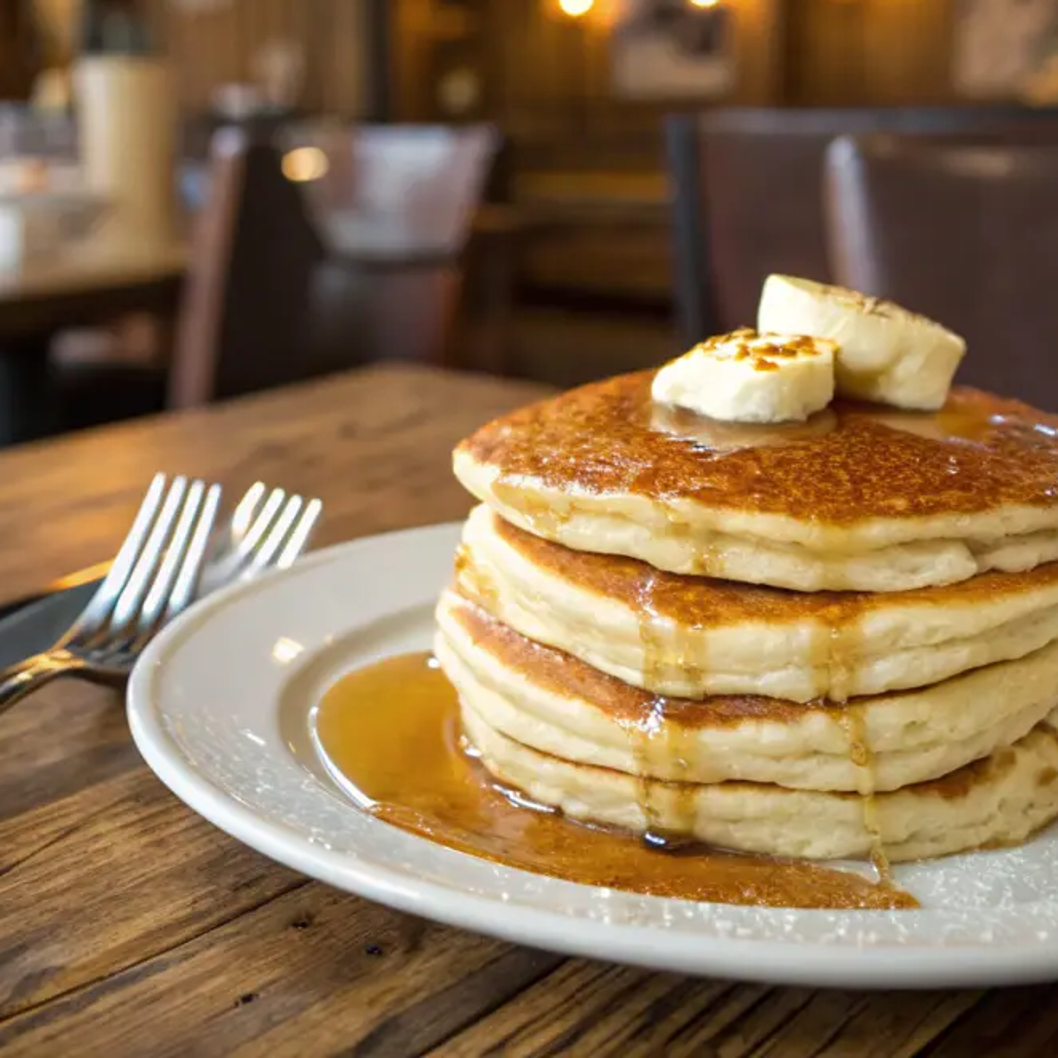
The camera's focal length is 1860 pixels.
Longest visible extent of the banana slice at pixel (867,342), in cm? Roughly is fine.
4 centimetres
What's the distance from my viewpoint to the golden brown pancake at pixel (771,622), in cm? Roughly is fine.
32 centimetres
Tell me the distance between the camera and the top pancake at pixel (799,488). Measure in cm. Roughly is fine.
32 centimetres
